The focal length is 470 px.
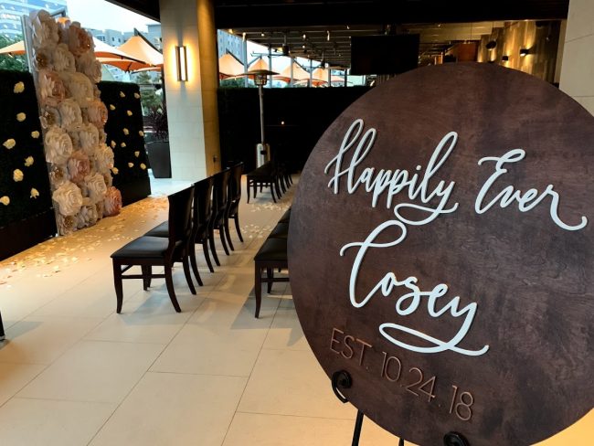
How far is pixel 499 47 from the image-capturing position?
41.8 ft

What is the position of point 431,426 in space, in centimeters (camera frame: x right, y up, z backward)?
(29, -43, -99)

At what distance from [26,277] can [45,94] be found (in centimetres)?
204

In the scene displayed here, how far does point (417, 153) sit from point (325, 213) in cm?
26

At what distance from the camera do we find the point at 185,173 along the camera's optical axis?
9.45m

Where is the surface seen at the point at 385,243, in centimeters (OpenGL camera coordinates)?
(19, -4, -101)

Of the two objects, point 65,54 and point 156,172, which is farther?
point 156,172

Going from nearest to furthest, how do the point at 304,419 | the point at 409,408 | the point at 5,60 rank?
1. the point at 409,408
2. the point at 304,419
3. the point at 5,60

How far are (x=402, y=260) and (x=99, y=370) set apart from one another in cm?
235

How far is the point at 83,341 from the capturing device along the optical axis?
307cm

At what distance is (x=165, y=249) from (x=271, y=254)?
31.3 inches

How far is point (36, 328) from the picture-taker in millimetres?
3264

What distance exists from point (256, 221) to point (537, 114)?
5492 mm

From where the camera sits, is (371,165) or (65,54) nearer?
(371,165)

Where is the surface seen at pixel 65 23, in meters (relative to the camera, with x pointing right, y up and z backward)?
(-2.70, 2.33, -5.43)

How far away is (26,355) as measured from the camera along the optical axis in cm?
289

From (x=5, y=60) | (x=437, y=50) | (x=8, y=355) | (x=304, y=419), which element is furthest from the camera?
(x=437, y=50)

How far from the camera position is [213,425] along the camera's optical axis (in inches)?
87.7

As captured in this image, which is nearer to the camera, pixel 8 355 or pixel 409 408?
pixel 409 408

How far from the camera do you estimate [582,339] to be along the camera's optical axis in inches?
31.6

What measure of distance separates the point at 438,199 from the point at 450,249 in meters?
0.10

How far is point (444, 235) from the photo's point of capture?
941mm

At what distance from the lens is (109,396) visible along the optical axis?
2475 mm
